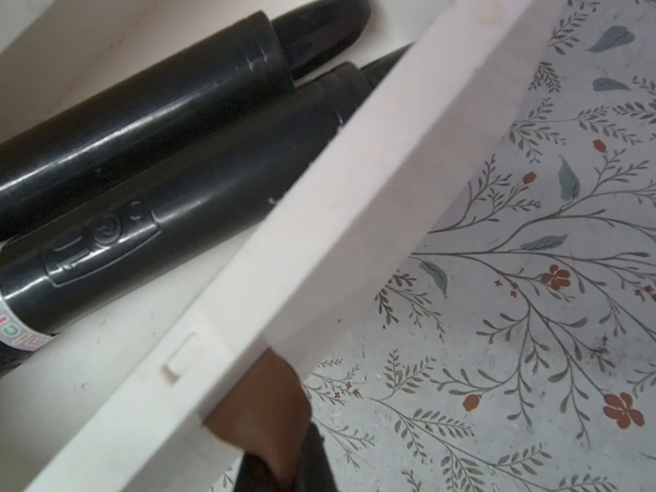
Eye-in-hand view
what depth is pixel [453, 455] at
Pixel [453, 455] sits about 259 mm away.
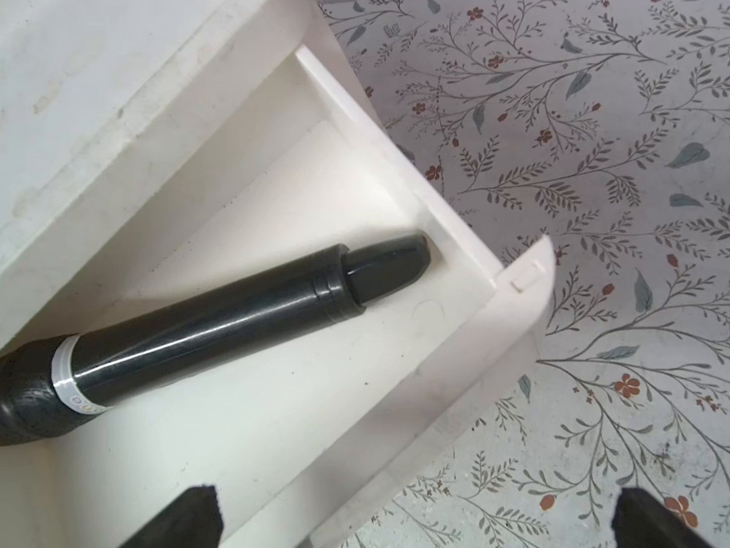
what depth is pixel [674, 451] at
Pixel [674, 451] sits about 247 mm away.
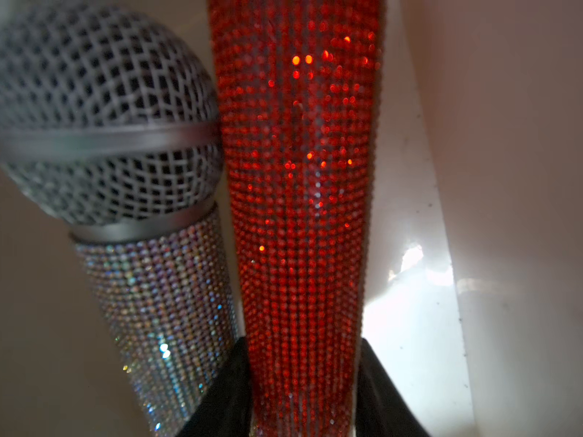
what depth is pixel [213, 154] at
Pixel [213, 154] sits about 67 mm away.
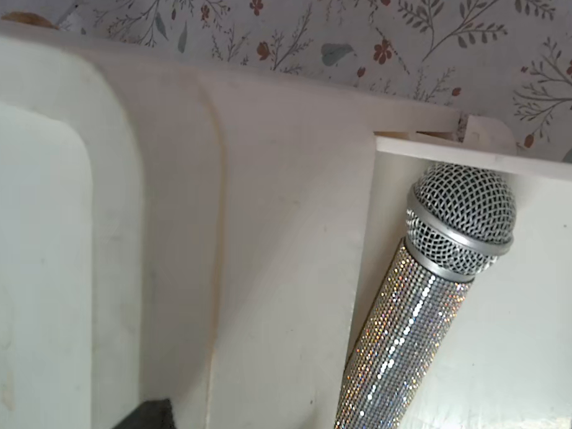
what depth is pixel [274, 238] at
Pixel [274, 238] sits about 128 mm away.
